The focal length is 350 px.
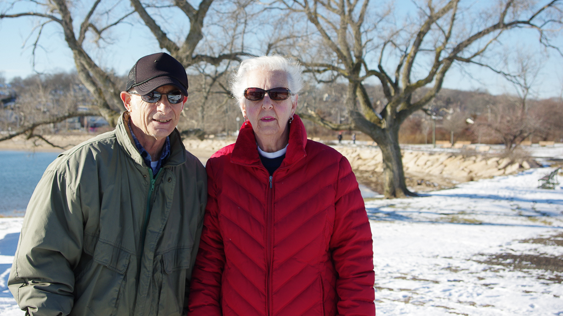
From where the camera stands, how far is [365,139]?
39125 millimetres

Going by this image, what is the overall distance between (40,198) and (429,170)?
21055 mm

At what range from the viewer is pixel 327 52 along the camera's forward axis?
10711 mm

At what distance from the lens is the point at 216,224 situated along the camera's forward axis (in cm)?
195

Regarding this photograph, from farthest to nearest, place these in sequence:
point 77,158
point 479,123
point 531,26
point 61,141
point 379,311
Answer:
point 61,141 → point 479,123 → point 531,26 → point 379,311 → point 77,158

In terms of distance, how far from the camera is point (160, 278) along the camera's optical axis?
1.77m

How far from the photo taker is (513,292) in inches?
154

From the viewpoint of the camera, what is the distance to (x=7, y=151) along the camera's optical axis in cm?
3219

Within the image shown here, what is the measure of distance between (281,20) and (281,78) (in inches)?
356

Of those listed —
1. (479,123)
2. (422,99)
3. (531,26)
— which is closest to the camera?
(531,26)

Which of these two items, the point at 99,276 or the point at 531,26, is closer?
the point at 99,276

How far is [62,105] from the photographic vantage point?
12.8m

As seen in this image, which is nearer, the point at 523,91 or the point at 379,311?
the point at 379,311

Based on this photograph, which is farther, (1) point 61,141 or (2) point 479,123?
(1) point 61,141

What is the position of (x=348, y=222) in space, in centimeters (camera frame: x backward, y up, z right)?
(-185, -34, 35)

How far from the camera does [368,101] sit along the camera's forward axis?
40.2ft

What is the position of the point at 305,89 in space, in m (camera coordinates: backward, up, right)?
(-13.34, 2.58, 0.92)

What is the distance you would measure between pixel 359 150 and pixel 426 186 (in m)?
9.84

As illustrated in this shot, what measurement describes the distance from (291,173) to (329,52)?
31.2ft

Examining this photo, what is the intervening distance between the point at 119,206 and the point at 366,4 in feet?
34.2

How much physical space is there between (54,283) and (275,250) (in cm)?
97

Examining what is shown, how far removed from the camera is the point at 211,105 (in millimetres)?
18750

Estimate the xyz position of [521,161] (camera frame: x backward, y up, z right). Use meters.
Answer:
(-17.92, -0.15, 12.16)
